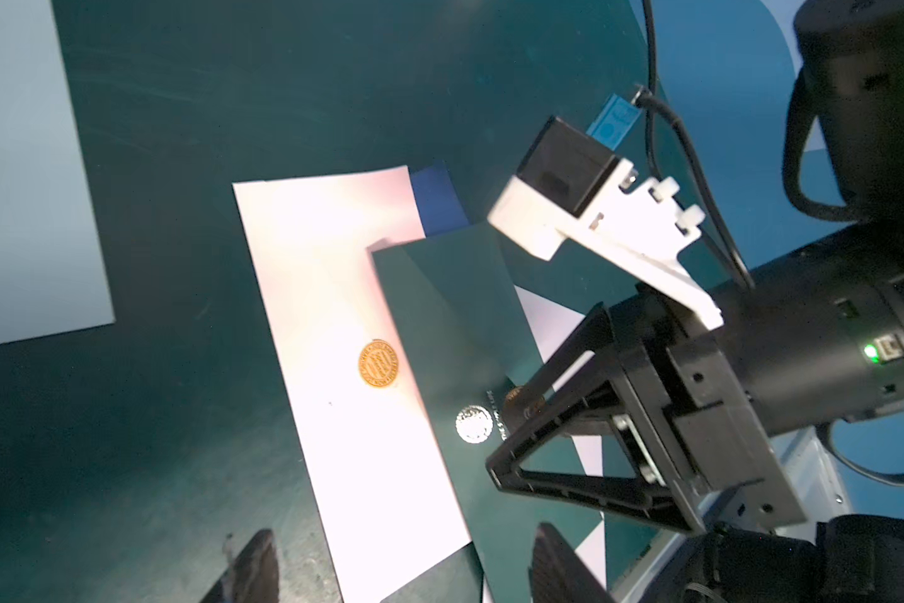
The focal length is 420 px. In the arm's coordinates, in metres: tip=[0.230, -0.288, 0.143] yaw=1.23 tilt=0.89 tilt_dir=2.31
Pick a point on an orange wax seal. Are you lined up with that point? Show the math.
Orange wax seal: pixel (377, 358)
Where the gripper would land if lowered vertically: (268, 478)
Error right in the image ≈ 0.056 m
Error up in the image ≈ 0.056 m
Image right, in the arm's axes = (cos(yaw), sin(yaw)) = (cos(1.23), sin(1.23)) = (0.334, 0.942)
Image up, in the arm's axes = (-sin(yaw), cos(yaw)) = (-0.942, 0.334)
Move = error right × image right + error up × image up = 0.056 × (0.334, 0.942) + 0.056 × (-0.942, 0.334) = (-0.034, 0.071) m
Goal = tip + move = (0.230, -0.288) + (-0.034, 0.071) = (0.196, -0.217) m
Distance to move = √((-0.034)² + 0.071²) = 0.079 m
Lined up (within 0.02 m)? 0.079 ≥ 0.02, so no
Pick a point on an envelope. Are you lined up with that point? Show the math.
Envelope: pixel (314, 222)
Where the gripper would land if lowered vertically: (268, 478)
Error right in the image ≈ 0.014 m
Error up in the image ≈ 0.127 m
Image right, in the arm's axes = (cos(yaw), sin(yaw)) = (cos(1.23), sin(1.23)) = (0.334, 0.942)
Image up, in the arm's axes = (-sin(yaw), cos(yaw)) = (-0.942, 0.334)
Move = error right × image right + error up × image up = 0.014 × (0.334, 0.942) + 0.127 × (-0.942, 0.334) = (-0.115, 0.056) m
Goal = tip + move = (0.230, -0.288) + (-0.115, 0.056) = (0.115, -0.232) m
Distance to move = √((-0.115)² + 0.056²) = 0.128 m
Lined up (within 0.02 m)? 0.128 ≥ 0.02, so no
